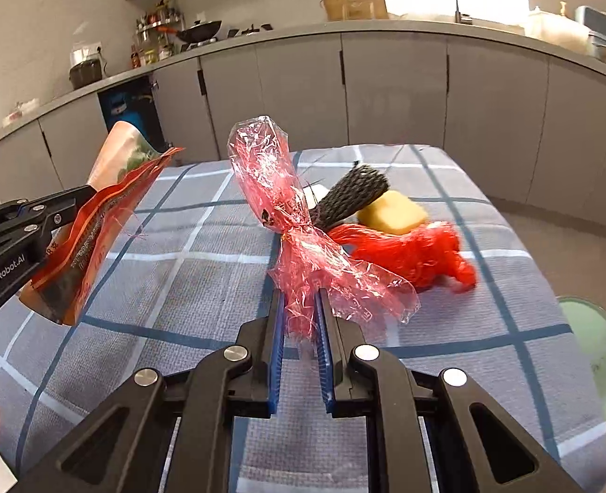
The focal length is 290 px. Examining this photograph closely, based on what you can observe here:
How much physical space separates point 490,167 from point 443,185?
2.883ft

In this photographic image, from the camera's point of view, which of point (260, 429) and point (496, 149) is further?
point (496, 149)

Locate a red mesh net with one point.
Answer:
(412,253)

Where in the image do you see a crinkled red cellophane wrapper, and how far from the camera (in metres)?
(276, 181), 0.149 metres

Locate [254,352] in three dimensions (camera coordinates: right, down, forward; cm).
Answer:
(-1.4, 3.2, 8.3)

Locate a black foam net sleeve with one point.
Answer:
(349, 194)

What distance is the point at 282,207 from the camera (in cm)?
14.7

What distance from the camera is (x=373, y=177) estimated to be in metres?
0.281

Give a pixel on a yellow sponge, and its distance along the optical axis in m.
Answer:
(393, 211), 0.285 m

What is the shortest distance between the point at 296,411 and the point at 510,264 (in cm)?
24.5

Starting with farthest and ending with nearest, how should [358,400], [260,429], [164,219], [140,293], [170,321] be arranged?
[164,219], [140,293], [170,321], [260,429], [358,400]

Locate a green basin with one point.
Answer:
(600, 340)

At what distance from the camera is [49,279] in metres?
0.112

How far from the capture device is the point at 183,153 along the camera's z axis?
5.858 ft

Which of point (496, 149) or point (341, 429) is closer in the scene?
point (341, 429)

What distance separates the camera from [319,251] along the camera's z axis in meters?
0.134

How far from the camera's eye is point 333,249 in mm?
137

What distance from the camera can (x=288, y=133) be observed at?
4.417 feet

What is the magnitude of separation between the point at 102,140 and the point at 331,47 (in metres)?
1.356

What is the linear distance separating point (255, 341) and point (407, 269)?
0.172m

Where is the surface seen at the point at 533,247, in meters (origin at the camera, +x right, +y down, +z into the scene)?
(0.927, 0.025, 0.892)

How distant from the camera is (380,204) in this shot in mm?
295
